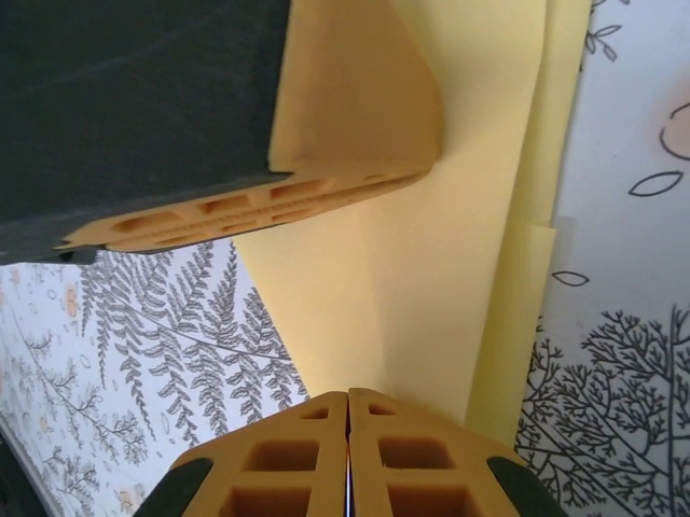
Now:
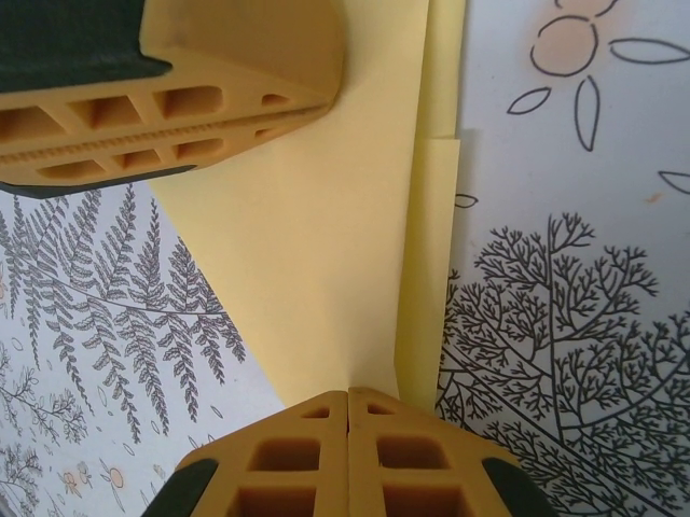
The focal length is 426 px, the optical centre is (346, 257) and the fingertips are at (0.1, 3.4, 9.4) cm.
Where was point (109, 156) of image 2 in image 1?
[217, 228]
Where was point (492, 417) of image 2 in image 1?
[593, 507]
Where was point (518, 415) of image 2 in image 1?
[625, 510]
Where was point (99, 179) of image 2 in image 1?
[199, 240]
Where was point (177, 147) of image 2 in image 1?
[276, 216]
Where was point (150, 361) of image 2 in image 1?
[217, 396]
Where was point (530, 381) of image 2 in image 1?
[642, 477]
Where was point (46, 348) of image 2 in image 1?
[113, 369]
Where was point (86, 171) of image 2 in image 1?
[191, 237]
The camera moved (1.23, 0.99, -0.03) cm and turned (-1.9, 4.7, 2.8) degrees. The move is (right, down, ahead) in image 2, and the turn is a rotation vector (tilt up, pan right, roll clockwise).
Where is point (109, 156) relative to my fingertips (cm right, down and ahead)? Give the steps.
Match in image 1: (217, 228)
Lens distortion: small
Corrected for the turn = (217, 228) rotated by (1.9, -4.7, -2.8) degrees = (176, 220)
Parallax in x = 176 - 109 = 67 px
Pixels from centre = 176 - 346 = -170 px
Depth = (focal length × move right - pixels from centre × move ahead) / parallax = (426 × 1.23 - (-170) × (-0.03)) / 67 = (523.98 - 5.1) / 67 = 518.88 / 67 = 7.7 cm
Right of the camera = (x - centre x) × depth / focal length = (109 - 346) × 7.7 / 426 = -4.3 cm
Down from the camera = (y - centre y) × depth / focal length = (156 - 257) × 7.7 / 426 = -1.8 cm
From the fingertips = (right, down, depth) - fingertips = (-4.3, -1.8, 7.7) - (0.1, 3.4, 9.4) = (-4.4, -5.2, -1.7) cm
Between the fingers? no
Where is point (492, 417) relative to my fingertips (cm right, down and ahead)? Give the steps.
Match in image 1: (593, 507)
Lens distortion: small
Corrected for the turn = (593, 507) rotated by (1.9, -4.7, -2.8) degrees = (555, 468)
Parallax in x = 555 - 492 = 63 px
Pixels from centre = 555 - 346 = 209 px
Depth = (focal length × move right - pixels from centre × move ahead) / parallax = (426 × 1.23 - 209 × (-0.03)) / 63 = (523.98 - (-6.27)) / 63 = 530.25 / 63 = 8.4 cm
Right of the camera = (x - centre x) × depth / focal length = (492 - 346) × 8.4 / 426 = 2.9 cm
Down from the camera = (y - centre y) × depth / focal length = (417 - 257) × 8.4 / 426 = 3.2 cm
From the fingertips = (right, down, depth) - fingertips = (2.9, 3.2, 8.4) - (0.1, 3.4, 9.4) = (2.8, -0.2, -1.0) cm
Between the fingers? maybe
